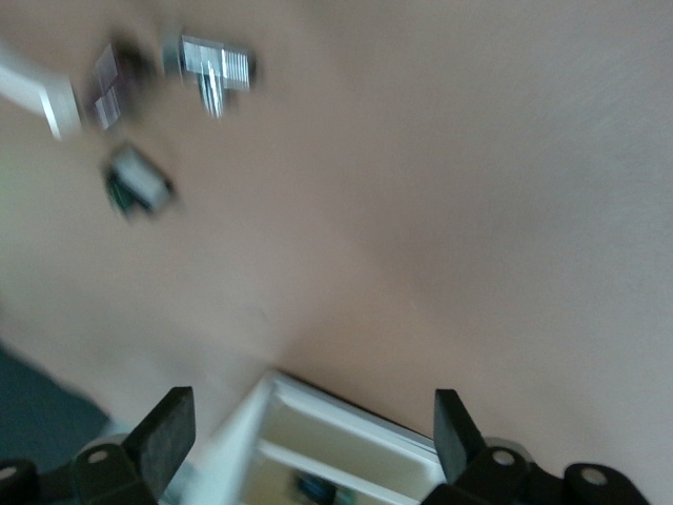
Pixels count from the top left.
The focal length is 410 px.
Camera distance of the metal fitting at [213, 68]?
26.3 centimetres

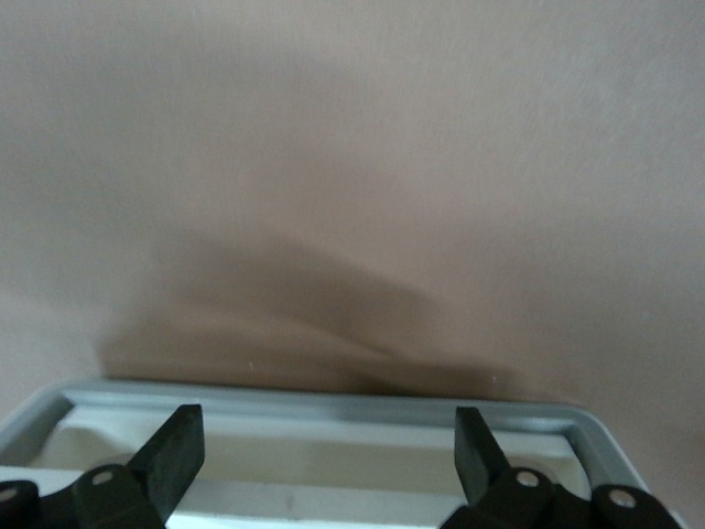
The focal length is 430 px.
Camera distance of the lowest drawer at [331, 442]?
19.9 centimetres

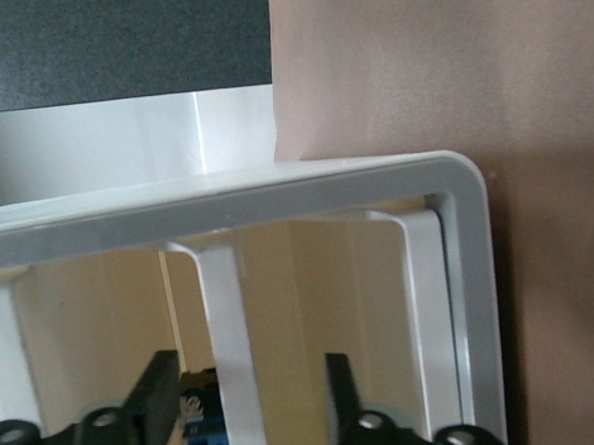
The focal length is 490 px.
Camera distance of the spot at pixel [77, 330]?
17.8 centimetres

